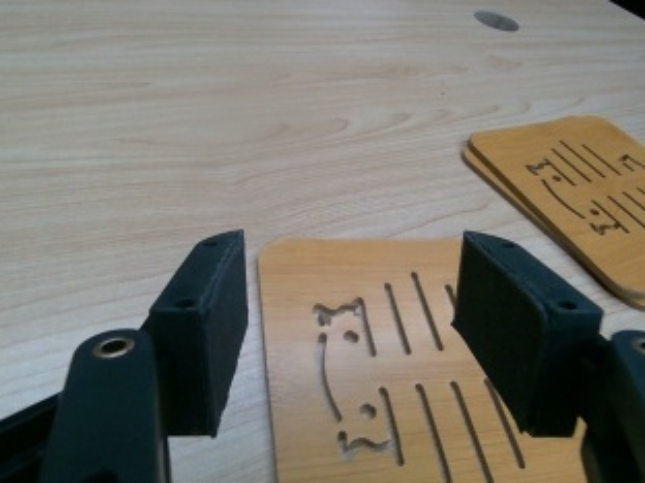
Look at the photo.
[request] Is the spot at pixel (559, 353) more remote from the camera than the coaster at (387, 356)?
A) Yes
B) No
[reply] B
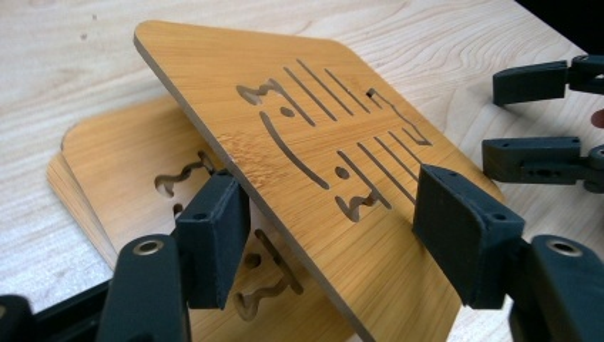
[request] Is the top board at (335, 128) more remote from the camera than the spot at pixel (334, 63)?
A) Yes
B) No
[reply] B
